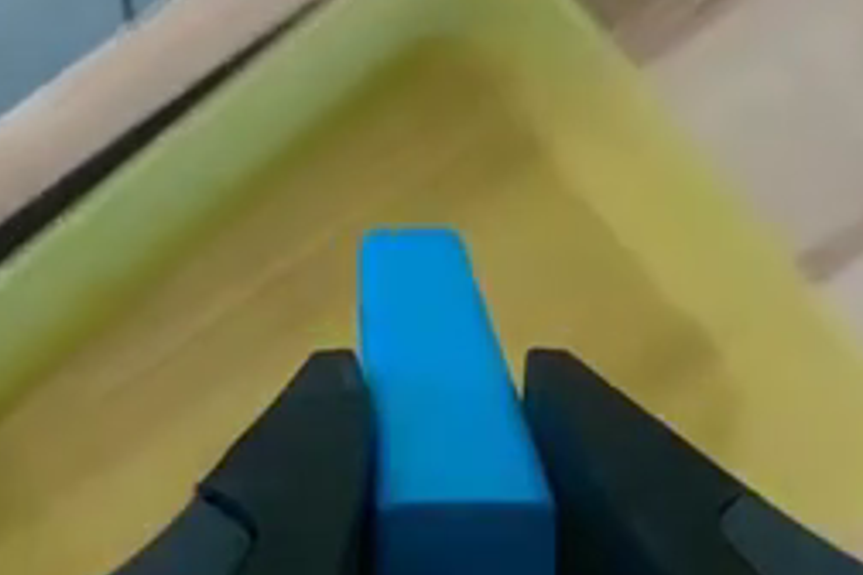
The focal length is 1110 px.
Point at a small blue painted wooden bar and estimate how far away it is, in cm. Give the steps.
Pixel: (446, 487)
Endpoints: (373, 498), (551, 492)
Apparent span = sqrt((551 - 373)^2 + (498 - 492)^2) = 178 px
Real span ≈ 1.3 cm
Depth = focal length * real span / apparent span = 1110 * 1.3 / 178 = 8.1 cm
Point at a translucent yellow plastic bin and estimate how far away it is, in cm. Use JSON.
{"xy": [97, 333], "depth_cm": 25.7}
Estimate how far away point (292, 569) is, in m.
0.06
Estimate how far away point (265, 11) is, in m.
0.26
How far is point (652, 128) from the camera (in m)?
0.19
